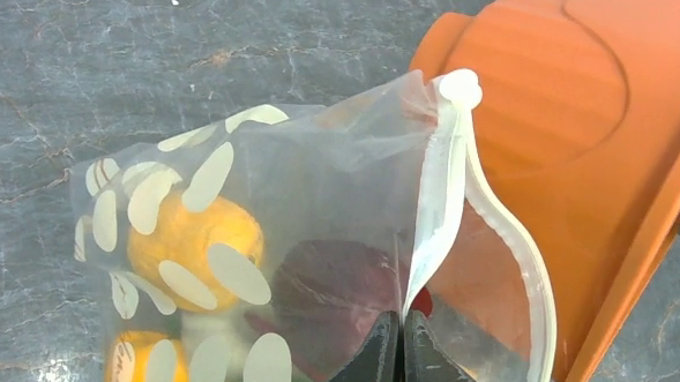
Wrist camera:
Question: how far the wrinkled yellow-orange round fruit at 166,253 from gripper fingers
Answer: approximately 14 centimeters

